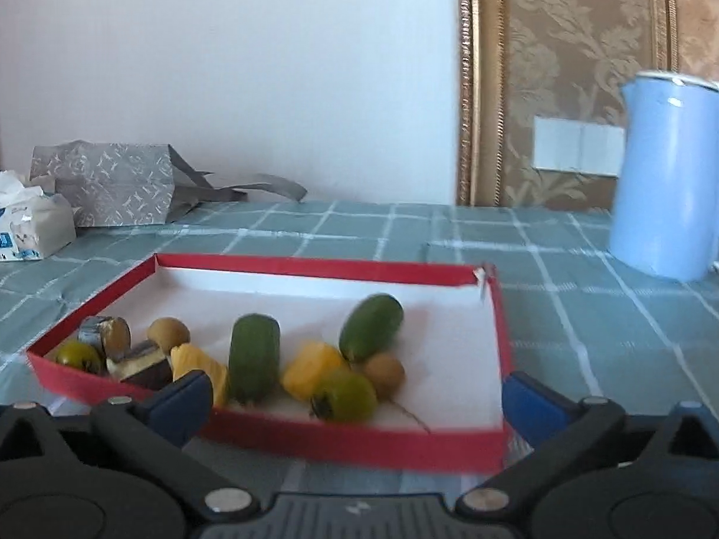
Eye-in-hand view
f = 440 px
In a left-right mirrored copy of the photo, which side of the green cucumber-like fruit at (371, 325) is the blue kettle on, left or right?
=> Left
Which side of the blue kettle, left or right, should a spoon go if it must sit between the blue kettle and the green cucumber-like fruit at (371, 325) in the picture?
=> Left
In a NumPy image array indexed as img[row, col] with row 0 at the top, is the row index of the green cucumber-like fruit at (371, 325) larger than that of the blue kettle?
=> Yes
